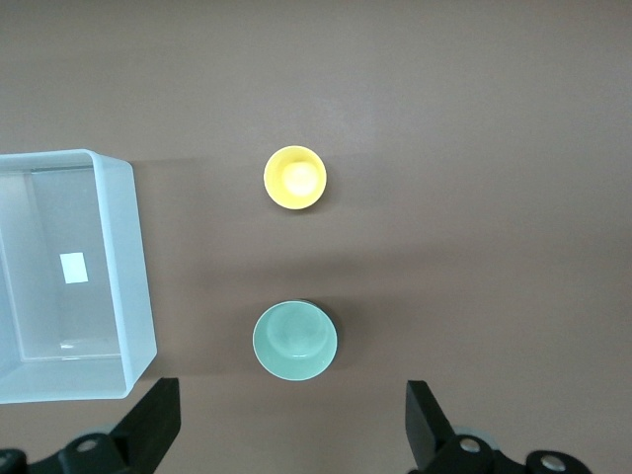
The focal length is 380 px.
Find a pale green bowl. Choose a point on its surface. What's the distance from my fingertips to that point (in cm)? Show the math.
Where the fingertips would meet: at (295, 385), depth ≈ 16.4 cm
Pale green bowl: at (294, 340), depth ≈ 59.9 cm
Ahead = object depth - fingertip depth = 59.9 - 16.4 = 43.5 cm
Right of the fingertips ≈ -2.8 cm
Down from the fingertips ≈ 9.3 cm
Total distance = sqrt(ahead^2 + right^2 + down^2) = sqrt(43.5^2 + (-2.8)^2 + 9.3^2) = 44.6 cm
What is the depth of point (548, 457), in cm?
9.6
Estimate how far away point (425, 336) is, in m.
0.588
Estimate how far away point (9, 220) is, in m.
0.571
